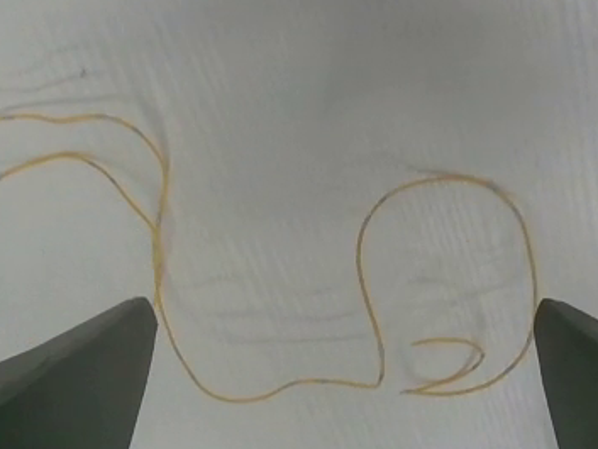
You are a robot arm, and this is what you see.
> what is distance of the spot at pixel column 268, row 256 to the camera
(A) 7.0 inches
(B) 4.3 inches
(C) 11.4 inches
C
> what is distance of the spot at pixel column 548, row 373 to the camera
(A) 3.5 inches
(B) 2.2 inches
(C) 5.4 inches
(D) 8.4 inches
C
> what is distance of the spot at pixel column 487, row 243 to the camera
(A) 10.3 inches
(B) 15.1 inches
A
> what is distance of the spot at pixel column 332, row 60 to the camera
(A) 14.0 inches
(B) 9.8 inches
B
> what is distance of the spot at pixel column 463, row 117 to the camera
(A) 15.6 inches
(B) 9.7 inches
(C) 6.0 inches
B
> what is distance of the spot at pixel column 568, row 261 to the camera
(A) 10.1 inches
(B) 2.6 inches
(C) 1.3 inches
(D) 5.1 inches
A
